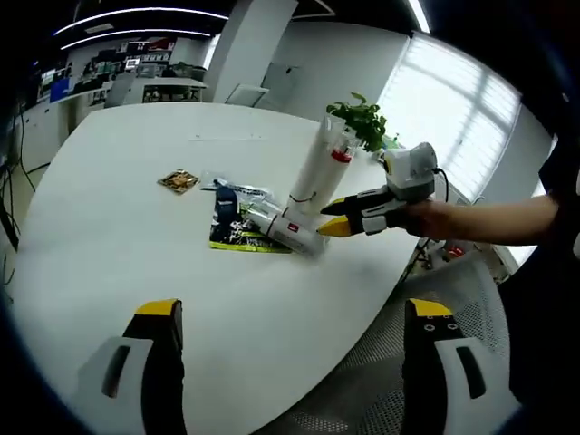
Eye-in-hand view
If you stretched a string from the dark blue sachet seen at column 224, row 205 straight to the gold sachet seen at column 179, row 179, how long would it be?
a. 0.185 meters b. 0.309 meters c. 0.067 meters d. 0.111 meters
d
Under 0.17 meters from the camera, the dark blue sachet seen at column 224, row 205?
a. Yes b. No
b
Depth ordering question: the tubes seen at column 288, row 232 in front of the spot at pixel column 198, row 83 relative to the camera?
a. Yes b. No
a
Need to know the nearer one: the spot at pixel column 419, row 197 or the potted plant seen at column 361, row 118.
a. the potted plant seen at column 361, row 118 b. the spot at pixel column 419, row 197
b
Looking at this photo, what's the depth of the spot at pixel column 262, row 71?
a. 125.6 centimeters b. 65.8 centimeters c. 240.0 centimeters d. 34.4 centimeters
c
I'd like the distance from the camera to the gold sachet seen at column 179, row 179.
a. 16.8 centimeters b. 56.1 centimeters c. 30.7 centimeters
c
